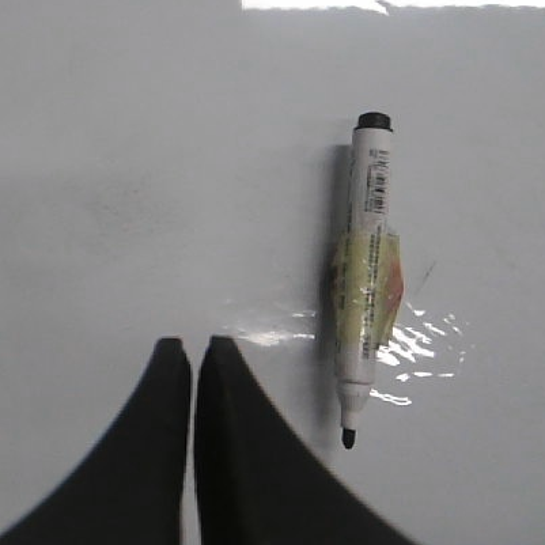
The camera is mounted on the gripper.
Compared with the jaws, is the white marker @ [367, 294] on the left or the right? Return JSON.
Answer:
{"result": "right"}
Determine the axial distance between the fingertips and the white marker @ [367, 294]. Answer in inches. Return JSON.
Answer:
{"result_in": 4.9}
